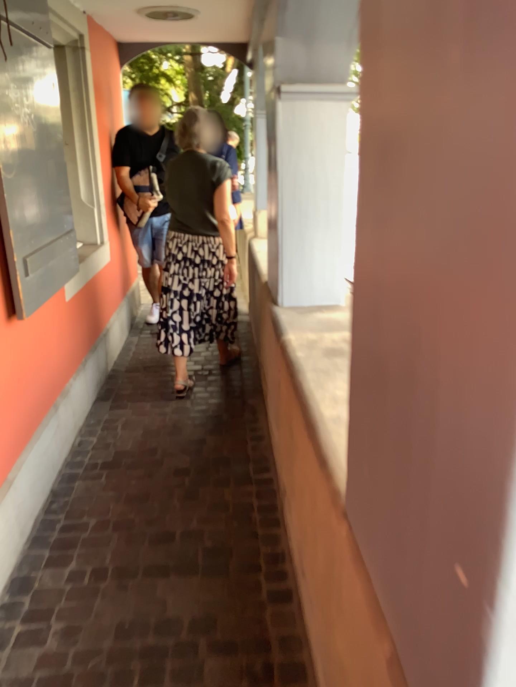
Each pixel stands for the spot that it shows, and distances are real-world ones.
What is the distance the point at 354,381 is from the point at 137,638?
1.23 meters

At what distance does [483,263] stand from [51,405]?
2335 millimetres

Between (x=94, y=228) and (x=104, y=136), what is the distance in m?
0.93

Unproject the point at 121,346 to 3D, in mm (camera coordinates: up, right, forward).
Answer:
(-74, -979, 4082)

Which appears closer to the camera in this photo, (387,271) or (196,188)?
(387,271)

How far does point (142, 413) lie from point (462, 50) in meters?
2.86

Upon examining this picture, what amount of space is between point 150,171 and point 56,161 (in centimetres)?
173

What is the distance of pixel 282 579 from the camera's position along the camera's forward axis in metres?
1.98

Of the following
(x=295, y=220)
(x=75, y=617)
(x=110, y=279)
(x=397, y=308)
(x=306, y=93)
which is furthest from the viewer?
(x=110, y=279)

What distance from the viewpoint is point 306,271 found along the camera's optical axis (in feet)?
8.32

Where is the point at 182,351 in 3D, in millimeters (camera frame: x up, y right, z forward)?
(-94, -447, 3416)

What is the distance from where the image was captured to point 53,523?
2252 mm

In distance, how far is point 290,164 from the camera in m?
2.52

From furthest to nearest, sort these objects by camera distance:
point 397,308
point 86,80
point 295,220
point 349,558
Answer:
point 86,80 → point 295,220 → point 349,558 → point 397,308

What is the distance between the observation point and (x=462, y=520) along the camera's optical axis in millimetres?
578

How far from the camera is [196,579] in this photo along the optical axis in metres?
1.96

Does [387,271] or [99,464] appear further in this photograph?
[99,464]

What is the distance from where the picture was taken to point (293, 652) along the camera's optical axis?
1.69 m

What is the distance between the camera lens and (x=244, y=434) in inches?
115

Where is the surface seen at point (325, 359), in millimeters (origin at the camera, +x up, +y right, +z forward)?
(-81, 234, 1944)

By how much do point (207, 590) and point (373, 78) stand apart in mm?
1682

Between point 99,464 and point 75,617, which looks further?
point 99,464

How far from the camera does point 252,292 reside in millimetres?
3127
